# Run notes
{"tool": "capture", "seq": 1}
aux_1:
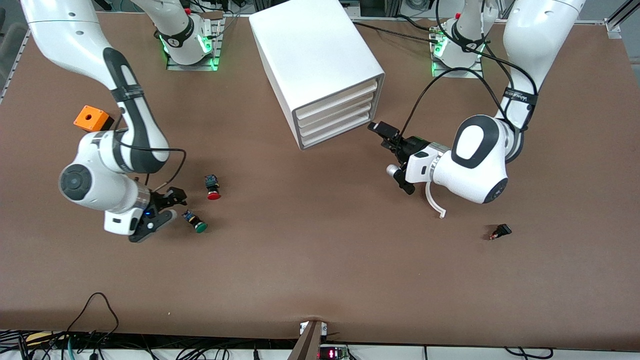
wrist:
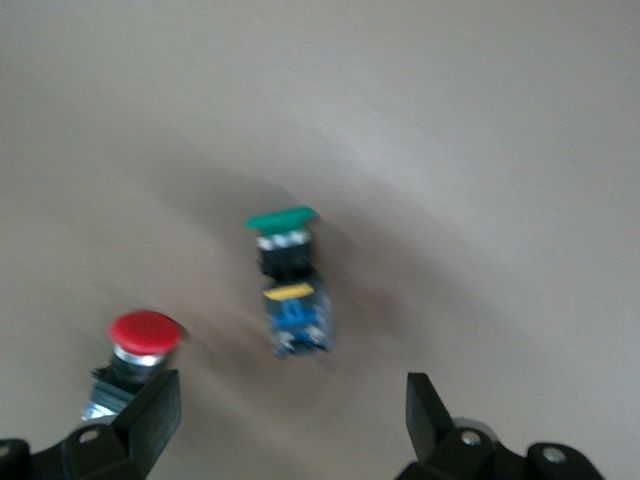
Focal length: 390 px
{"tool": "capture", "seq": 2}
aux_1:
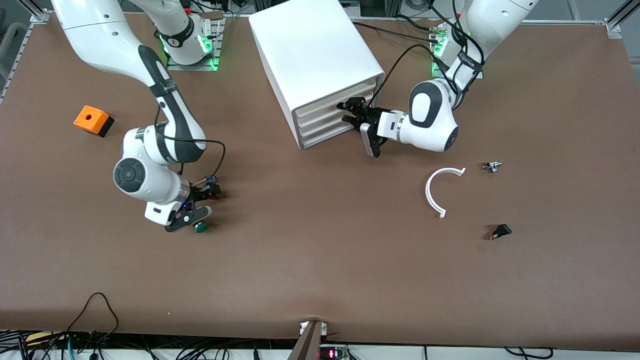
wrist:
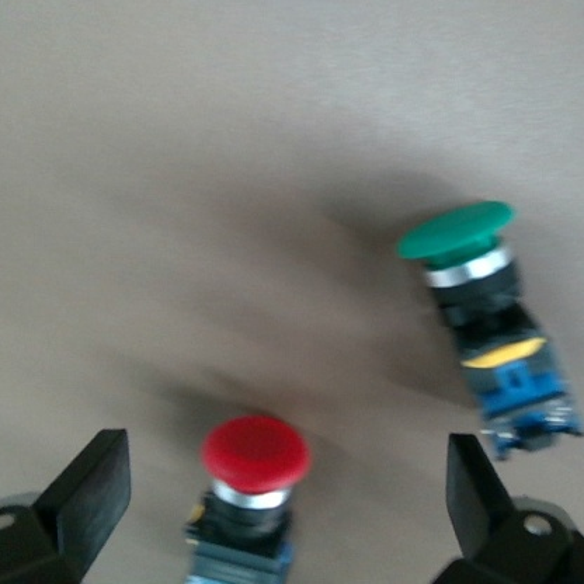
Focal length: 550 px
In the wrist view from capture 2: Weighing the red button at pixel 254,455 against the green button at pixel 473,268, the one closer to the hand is the red button.
